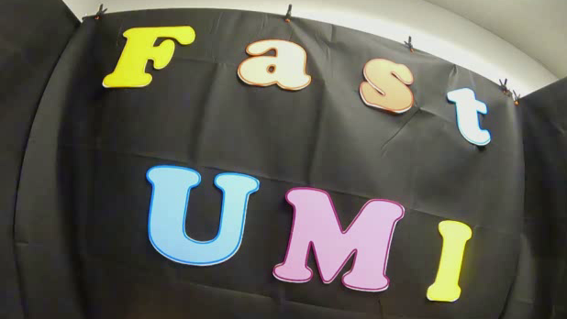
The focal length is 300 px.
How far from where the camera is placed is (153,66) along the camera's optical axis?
3.092 feet

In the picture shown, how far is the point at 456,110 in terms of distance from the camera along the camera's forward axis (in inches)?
39.72

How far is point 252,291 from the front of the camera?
0.757 metres

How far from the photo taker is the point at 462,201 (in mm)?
886

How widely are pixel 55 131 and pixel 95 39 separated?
1.635 feet

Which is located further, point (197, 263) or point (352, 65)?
point (352, 65)

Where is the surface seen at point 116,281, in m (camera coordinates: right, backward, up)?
(-0.518, -0.727, -0.411)

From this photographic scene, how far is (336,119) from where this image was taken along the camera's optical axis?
3.057 feet

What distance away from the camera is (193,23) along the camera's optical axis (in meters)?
1.036

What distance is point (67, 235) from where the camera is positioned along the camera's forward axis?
0.733m

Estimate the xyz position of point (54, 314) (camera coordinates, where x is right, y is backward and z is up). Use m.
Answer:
(-0.763, -0.619, -0.542)

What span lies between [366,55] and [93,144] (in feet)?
3.419

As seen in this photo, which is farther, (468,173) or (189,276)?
(468,173)

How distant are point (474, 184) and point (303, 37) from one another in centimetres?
86.9

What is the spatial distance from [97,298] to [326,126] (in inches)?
38.60

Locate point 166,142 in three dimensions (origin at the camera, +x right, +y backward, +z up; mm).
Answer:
(-359, -866, 72)

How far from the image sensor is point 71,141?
0.809m

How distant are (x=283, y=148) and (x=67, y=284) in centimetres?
87.8

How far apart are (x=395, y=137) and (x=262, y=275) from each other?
654 millimetres

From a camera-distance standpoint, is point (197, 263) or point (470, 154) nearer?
point (197, 263)

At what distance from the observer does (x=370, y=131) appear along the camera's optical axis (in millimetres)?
930
